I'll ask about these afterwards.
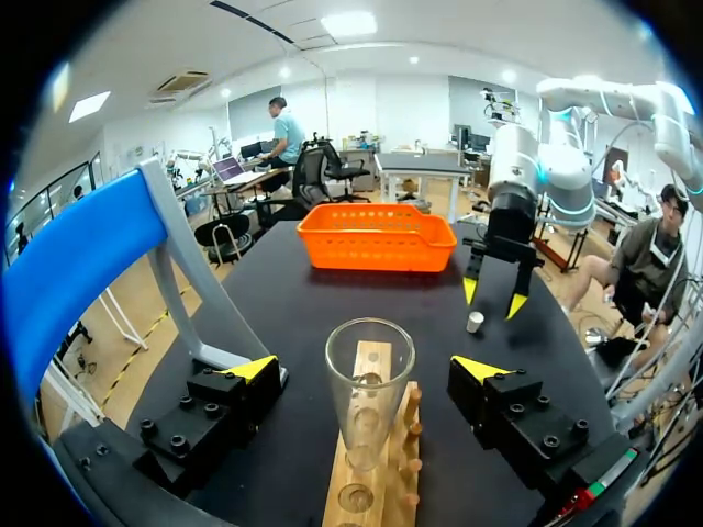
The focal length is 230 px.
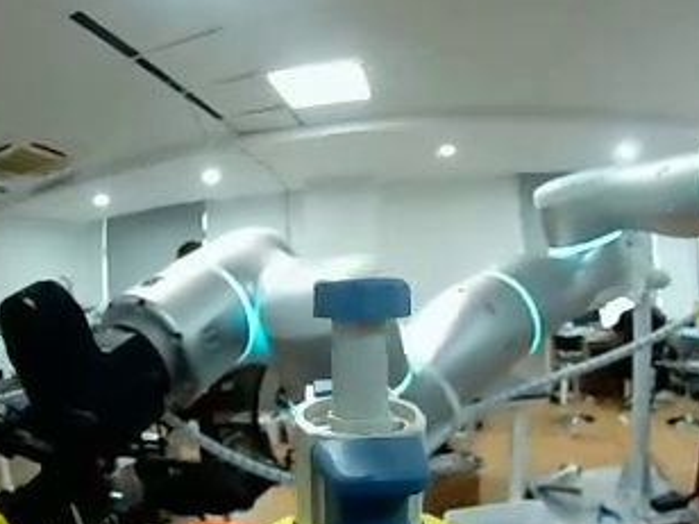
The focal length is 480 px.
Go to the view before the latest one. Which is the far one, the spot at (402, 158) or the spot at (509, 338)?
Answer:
The spot at (402, 158)
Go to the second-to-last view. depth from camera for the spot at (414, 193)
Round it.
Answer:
109 inches
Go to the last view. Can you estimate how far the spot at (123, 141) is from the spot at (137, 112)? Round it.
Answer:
25 inches
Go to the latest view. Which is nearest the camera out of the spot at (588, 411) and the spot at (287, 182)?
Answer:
The spot at (588, 411)
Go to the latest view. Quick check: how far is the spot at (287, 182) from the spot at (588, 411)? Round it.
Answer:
155 inches
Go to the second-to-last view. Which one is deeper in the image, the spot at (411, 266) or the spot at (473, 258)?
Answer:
The spot at (411, 266)
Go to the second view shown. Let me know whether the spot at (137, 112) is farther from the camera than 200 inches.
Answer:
No
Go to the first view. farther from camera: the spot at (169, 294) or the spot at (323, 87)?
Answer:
The spot at (323, 87)
